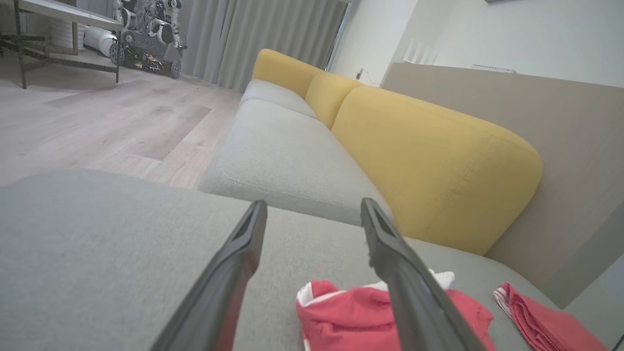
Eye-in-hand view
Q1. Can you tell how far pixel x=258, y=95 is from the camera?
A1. ~64.9 inches.

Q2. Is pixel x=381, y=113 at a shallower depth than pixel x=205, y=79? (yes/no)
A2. Yes.

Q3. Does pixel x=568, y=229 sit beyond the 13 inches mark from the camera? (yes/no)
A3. Yes.

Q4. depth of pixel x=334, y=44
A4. ~131.8 inches.

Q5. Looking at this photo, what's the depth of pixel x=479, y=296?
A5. ~16.4 inches.

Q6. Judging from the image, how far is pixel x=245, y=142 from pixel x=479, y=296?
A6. ~27.3 inches.

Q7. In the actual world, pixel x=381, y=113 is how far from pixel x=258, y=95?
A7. ~37.5 inches.

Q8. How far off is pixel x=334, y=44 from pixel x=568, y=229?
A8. ~137.4 inches.

